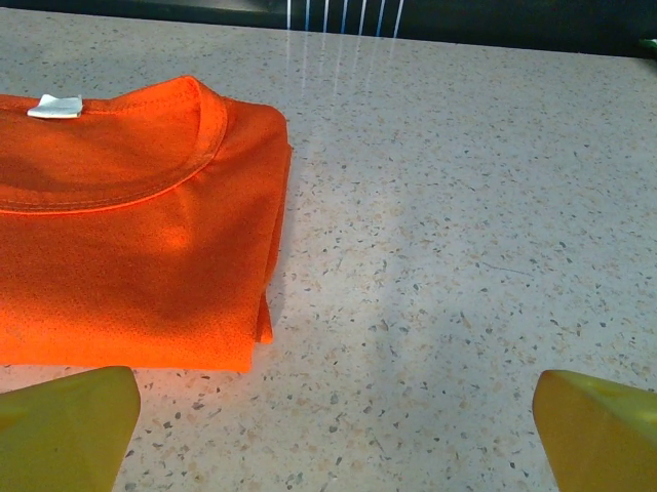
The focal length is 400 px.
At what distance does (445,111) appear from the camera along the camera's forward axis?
315 mm

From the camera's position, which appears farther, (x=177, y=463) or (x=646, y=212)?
(x=646, y=212)

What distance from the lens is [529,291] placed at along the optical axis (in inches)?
8.15

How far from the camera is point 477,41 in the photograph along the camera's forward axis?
0.424 meters

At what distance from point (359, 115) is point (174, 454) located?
247 mm

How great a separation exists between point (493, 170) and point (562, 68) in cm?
20.8

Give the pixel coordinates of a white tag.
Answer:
(54, 106)

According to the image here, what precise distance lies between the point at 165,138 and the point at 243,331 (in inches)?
5.45

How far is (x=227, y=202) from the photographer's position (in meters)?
0.193

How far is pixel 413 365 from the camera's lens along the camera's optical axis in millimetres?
175

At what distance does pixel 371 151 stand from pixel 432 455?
0.188m

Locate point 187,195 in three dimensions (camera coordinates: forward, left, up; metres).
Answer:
(0.197, 0.070, 0.025)

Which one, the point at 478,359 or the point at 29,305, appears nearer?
the point at 29,305

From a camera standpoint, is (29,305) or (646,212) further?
(646,212)

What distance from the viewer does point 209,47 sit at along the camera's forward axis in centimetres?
34.8

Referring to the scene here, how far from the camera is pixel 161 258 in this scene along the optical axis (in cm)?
17.0

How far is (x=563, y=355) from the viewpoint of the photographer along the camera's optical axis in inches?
7.27

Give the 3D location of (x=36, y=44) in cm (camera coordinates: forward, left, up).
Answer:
(32.4, 23.9, 16.5)
